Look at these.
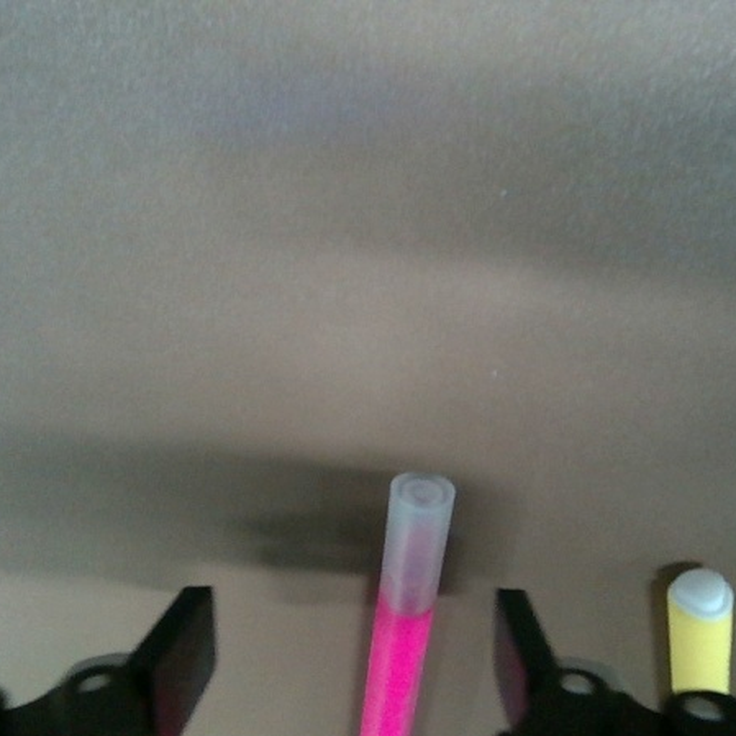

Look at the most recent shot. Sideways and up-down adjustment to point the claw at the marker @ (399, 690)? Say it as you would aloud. One centimetre to the right; two centimetres down
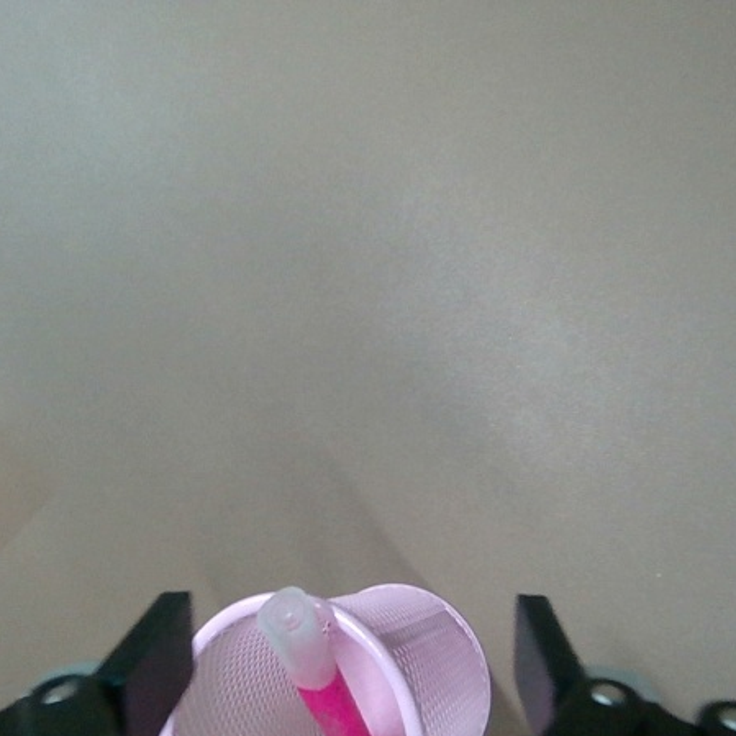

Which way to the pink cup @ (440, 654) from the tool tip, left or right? Right
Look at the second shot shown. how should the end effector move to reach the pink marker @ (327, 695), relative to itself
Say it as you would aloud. One centimetre to the left; four centimetres down; four centimetres forward
